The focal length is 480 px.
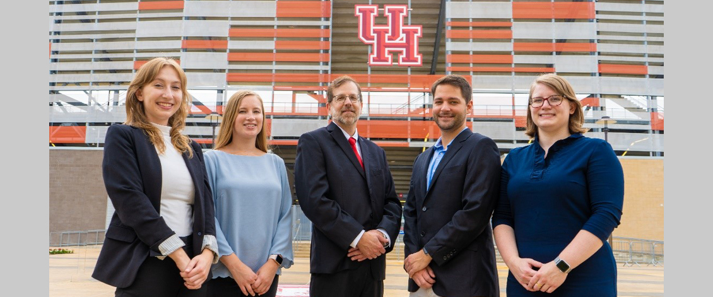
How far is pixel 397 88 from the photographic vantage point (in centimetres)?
2105

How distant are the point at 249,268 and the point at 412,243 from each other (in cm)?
103

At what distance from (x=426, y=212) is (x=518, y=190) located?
60 cm

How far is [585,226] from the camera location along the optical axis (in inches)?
92.4

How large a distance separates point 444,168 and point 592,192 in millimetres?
861

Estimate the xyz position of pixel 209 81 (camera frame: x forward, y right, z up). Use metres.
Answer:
(21.09, -6.48, 2.94)

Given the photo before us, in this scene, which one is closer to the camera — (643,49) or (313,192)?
(313,192)

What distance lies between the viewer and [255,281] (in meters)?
2.92

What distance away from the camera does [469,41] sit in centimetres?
2144

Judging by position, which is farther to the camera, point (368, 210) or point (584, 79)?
point (584, 79)

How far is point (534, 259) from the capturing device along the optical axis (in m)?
2.50

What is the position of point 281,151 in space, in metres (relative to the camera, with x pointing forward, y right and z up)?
(22.42, -3.53, -0.12)

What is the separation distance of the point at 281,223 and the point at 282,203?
149 millimetres

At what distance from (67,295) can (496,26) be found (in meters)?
19.3

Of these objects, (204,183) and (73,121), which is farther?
(73,121)

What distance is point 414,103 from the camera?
68.8 ft

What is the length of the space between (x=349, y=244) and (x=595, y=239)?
4.38 feet

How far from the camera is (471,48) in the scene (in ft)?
70.1

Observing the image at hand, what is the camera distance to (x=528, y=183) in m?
2.55

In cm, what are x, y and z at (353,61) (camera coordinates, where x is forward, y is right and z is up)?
(2356, -14, 428)

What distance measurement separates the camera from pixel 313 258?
305 cm
